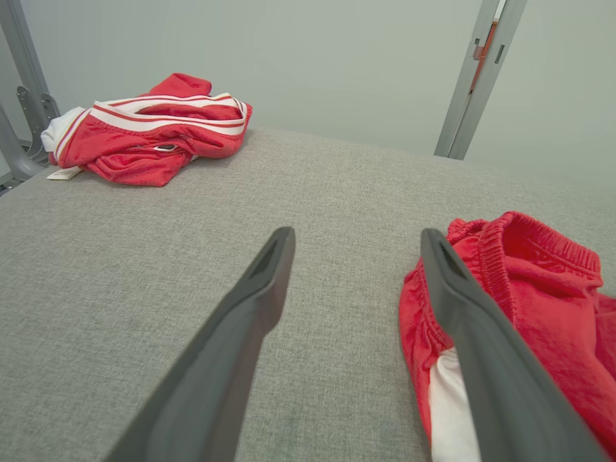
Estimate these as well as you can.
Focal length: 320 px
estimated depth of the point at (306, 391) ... 0.171 metres.
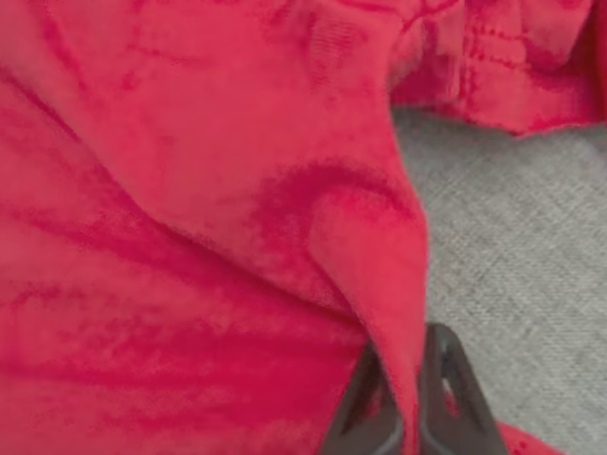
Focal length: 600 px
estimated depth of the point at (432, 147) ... 0.137 metres.
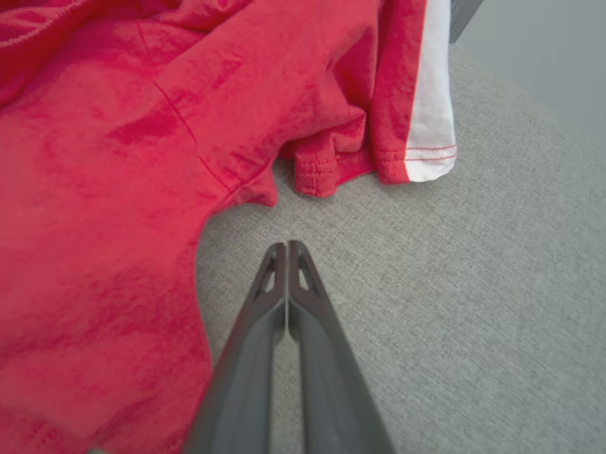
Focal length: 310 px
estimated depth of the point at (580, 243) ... 0.187 metres.
